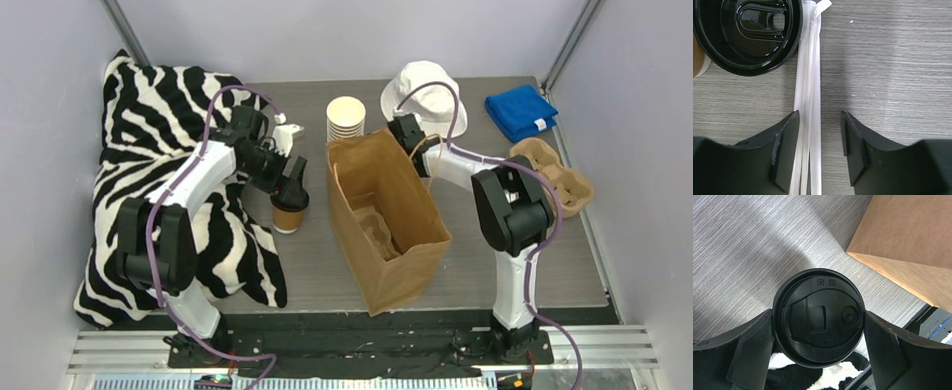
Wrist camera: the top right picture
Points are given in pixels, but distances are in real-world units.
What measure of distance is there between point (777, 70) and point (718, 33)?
0.056 metres

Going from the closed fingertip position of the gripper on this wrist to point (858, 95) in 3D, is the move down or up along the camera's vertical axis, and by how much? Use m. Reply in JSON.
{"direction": "up", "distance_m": 0.020}

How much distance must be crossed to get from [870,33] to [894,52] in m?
0.026

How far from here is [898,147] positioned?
2.77 inches

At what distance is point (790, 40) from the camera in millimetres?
125

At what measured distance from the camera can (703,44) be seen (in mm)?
126

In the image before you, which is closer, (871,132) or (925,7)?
(871,132)

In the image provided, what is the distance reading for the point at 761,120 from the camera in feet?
0.534

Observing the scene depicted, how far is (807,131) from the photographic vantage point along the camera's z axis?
0.155 m

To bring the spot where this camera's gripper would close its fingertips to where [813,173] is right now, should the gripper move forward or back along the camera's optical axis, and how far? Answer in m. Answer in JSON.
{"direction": "forward", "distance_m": 0.019}

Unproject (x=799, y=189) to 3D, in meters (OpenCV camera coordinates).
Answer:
(-0.026, 0.102, 0.176)

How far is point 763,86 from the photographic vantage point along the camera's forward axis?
0.504 ft

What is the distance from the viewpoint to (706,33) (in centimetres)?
12.5

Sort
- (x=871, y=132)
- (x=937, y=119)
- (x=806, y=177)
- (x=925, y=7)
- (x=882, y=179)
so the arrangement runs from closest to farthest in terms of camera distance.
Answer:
(x=882, y=179), (x=871, y=132), (x=925, y=7), (x=937, y=119), (x=806, y=177)

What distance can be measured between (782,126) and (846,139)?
2.06 inches

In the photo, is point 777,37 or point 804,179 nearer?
point 777,37

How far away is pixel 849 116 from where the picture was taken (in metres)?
0.129

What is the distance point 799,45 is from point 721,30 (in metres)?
0.068

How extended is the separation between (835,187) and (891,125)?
0.094 meters

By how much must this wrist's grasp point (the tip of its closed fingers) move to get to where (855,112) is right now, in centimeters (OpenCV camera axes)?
(3.4, -0.4, 0.4)

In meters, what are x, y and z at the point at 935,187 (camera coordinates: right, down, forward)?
(0.024, 0.019, 0.033)

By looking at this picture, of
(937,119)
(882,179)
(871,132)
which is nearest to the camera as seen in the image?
(882,179)

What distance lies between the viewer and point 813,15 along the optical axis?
0.132m

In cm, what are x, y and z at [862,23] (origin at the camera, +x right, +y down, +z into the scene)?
(3.4, -6.2, 13.4)

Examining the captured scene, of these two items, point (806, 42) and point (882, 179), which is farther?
point (806, 42)

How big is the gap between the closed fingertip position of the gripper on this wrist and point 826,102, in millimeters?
15

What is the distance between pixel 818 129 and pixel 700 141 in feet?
0.408
